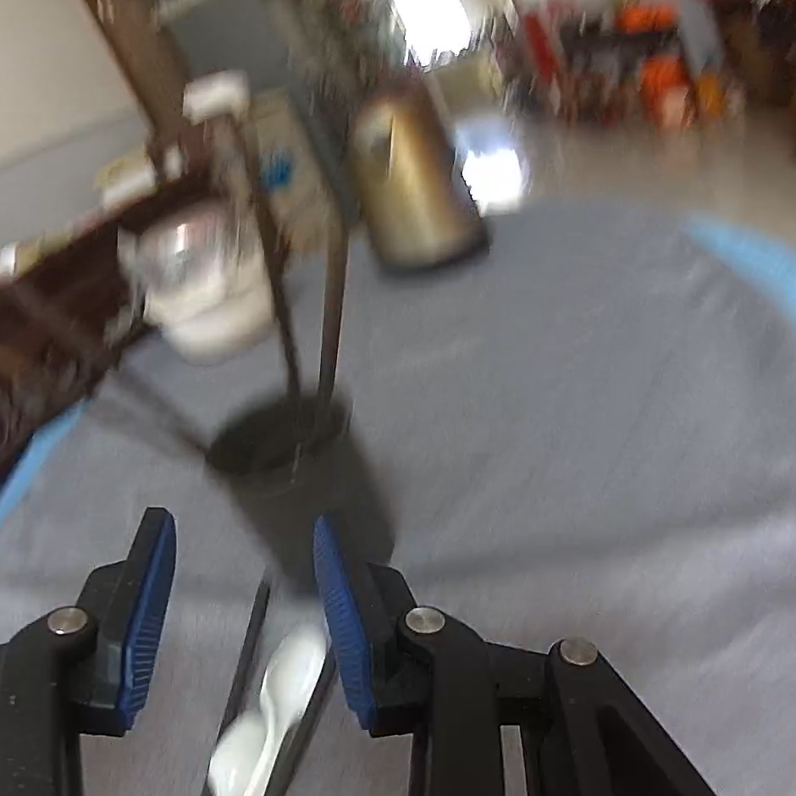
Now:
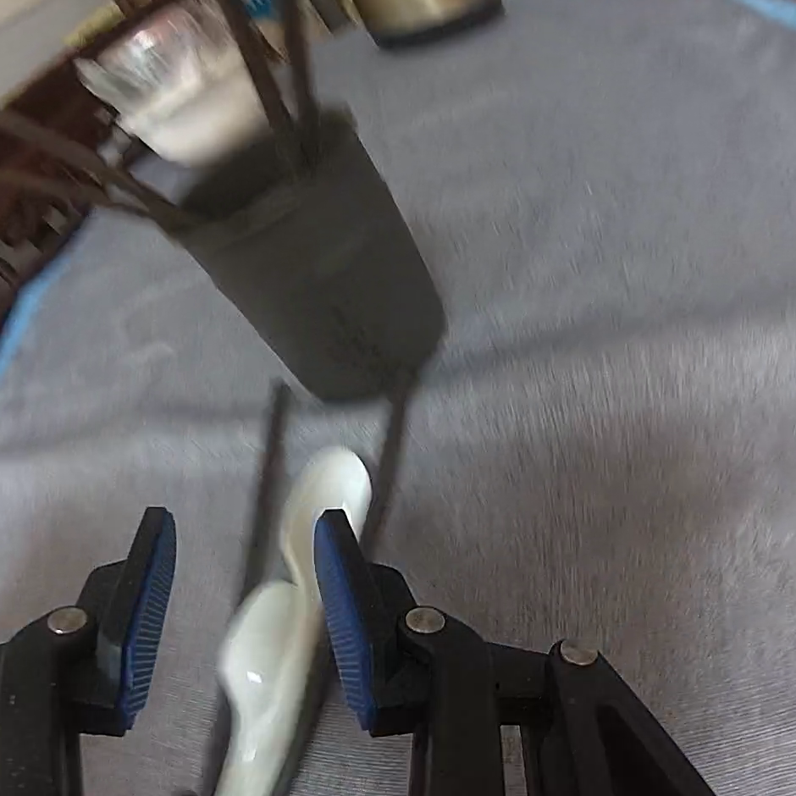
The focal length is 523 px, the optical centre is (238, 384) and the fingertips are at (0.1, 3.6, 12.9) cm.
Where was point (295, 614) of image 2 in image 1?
[266, 738]
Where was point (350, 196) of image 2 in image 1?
[341, 471]
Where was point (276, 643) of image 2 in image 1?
[251, 755]
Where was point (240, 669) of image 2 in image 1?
[222, 773]
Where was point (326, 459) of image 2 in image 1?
[299, 635]
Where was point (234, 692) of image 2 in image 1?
[215, 787]
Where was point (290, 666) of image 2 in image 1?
[260, 771]
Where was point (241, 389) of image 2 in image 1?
[234, 572]
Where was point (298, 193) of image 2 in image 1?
[302, 473]
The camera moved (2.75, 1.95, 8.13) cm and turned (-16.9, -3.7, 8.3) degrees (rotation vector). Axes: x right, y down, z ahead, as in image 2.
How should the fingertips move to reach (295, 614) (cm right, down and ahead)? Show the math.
In image 1: (266, 738)
Lens distortion: too large to triangulate
Depth ≈ 16.1 cm
Right of the camera ≈ 1.9 cm
Down from the camera ≈ 7.6 cm
From the fingertips = (right, down, depth) - fingertips = (1.9, 7.6, 16.1) - (0.1, 3.6, 12.9) = (1.8, 4.0, 3.2) cm
Between the fingers? no
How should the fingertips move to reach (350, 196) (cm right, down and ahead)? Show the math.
In image 1: (341, 471)
Lens distortion: too large to triangulate
Depth ≈ 15.7 cm
Right of the camera ≈ 3.6 cm
Down from the camera ≈ -6.0 cm
From the fingertips = (right, down, depth) - fingertips = (3.6, -6.0, 15.7) - (0.1, 3.6, 12.9) = (3.5, -9.6, 2.8) cm
Between the fingers? no
